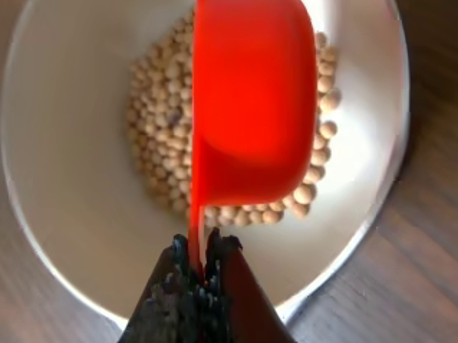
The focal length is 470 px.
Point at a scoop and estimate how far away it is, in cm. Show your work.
Pixel: (254, 62)
Endpoints: (194, 125), (313, 128)
Span in pixels = √((313 - 194)² + (128 - 125)²) = 119 px
True span ≈ 2.6 cm
Depth = focal length · true span / span in pixels = 470 · 2.6 / 119 = 10.3 cm
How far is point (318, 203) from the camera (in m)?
0.20
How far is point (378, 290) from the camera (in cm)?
22.0
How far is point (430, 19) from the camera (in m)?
0.22
